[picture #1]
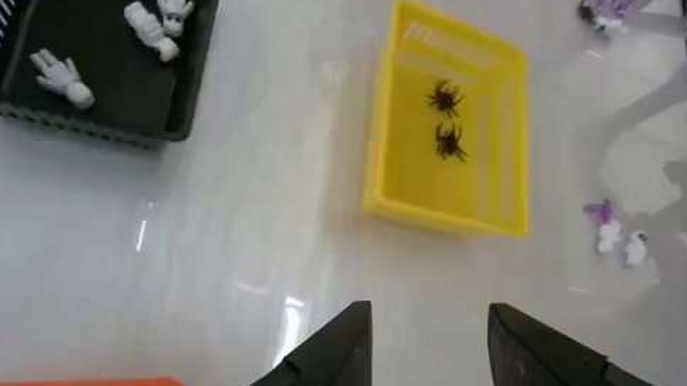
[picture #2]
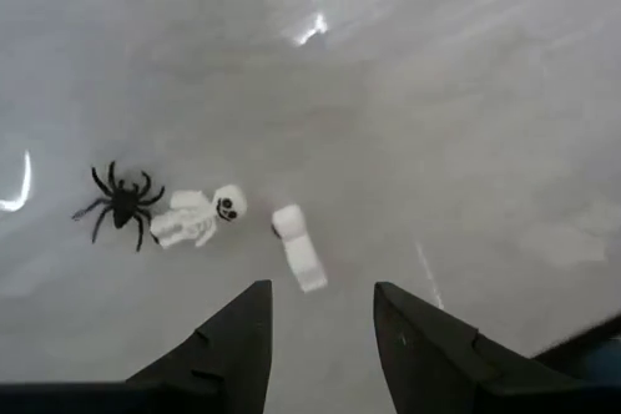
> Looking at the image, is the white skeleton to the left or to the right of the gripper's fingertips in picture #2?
Left
